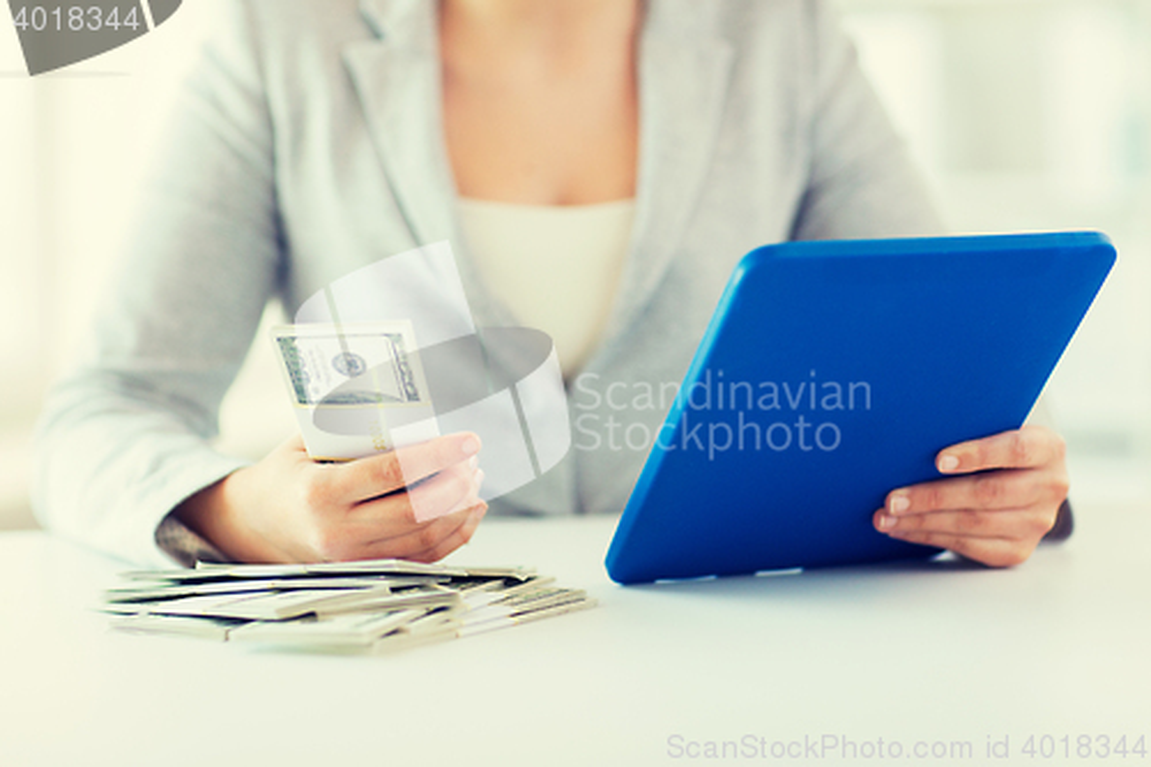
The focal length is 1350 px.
Q: How long does the blue tablet computer measure from end to end, in centimeters?
A: 26.0
Q: Teleop here, how wide is the blue tablet computer so I can set the jaws, in centimeters?
A: 15.5
Q: what depth is the blue tablet computer at
In centimeters, please.
A: 60.2
